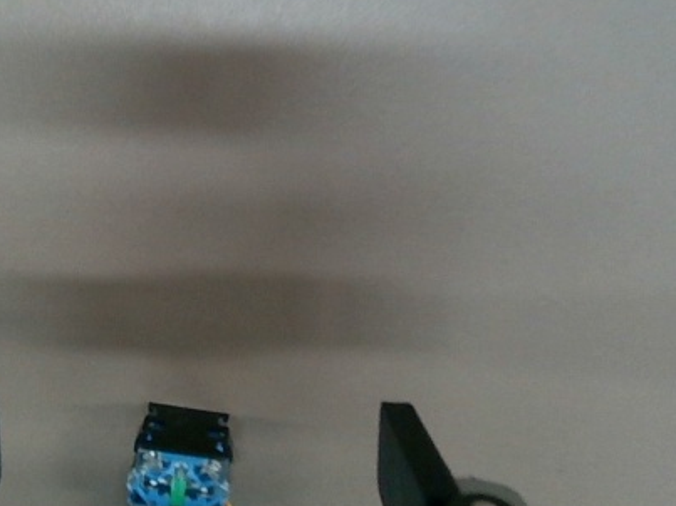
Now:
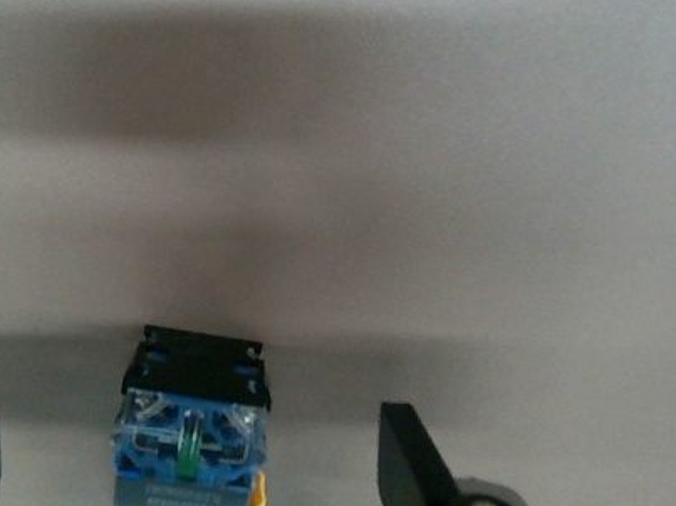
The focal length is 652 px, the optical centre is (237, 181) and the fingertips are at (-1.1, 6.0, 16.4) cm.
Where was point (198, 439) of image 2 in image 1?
[184, 481]
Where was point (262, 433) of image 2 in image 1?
[226, 477]
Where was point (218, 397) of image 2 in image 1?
[197, 454]
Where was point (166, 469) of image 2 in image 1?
[163, 502]
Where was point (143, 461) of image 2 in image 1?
[148, 496]
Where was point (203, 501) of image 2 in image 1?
out of view
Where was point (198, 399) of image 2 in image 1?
[184, 455]
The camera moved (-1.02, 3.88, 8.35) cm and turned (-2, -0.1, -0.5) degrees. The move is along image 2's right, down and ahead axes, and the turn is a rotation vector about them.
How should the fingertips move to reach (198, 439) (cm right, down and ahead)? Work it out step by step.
Same point in image 1: (184, 481)
Lens distortion: small
With the camera's turn undone = (184, 481) rotated by (2, 0.1, 0.5) degrees = (183, 453)
Shift in x = 183 - 198 = -15 px
Pixels from centre = 183 - 237 = -54 px
Depth = (focal length * move right - pixels from centre * move ahead) / shift = (652 * (-1.02) - (-54) * 8.35) / (-15) = (-665.04 - (-450.9)) / (-15) = -214.14 / (-15) = 14.3 cm
Right of the camera = (x - centre x) * depth / focal length = (198 - 237) * 14.3 / 652 = -0.9 cm
Down from the camera = (y - centre y) * depth / focal length = (439 - 181) * 14.3 / 652 = 5.7 cm
From the fingertips = (right, down, depth) - fingertips = (-0.9, 5.7, 14.3) - (-1.1, 6.0, 16.4) = (0.2, -0.3, -2.1) cm
Between the fingers? yes
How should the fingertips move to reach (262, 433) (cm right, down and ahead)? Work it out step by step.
Same point in image 1: (226, 477)
Lens distortion: small
With the camera's turn undone = (226, 477) rotated by (2, 0.1, 0.5) degrees = (225, 450)
Shift in x = 225 - 262 = -37 px
Pixels from centre = 225 - 237 = -12 px
Depth = (focal length * move right - pixels from centre * move ahead) / shift = (652 * (-1.02) - (-12) * 8.35) / (-37) = (-665.04 - (-100.2)) / (-37) = -564.84 / (-37) = 15.3 cm
Right of the camera = (x - centre x) * depth / focal length = (262 - 237) * 15.3 / 652 = 0.6 cm
Down from the camera = (y - centre y) * depth / focal length = (433 - 181) * 15.3 / 652 = 5.9 cm
From the fingertips = (right, down, depth) - fingertips = (0.6, 5.9, 15.3) - (-1.1, 6.0, 16.4) = (1.7, -0.1, -1.1) cm
Between the fingers? yes
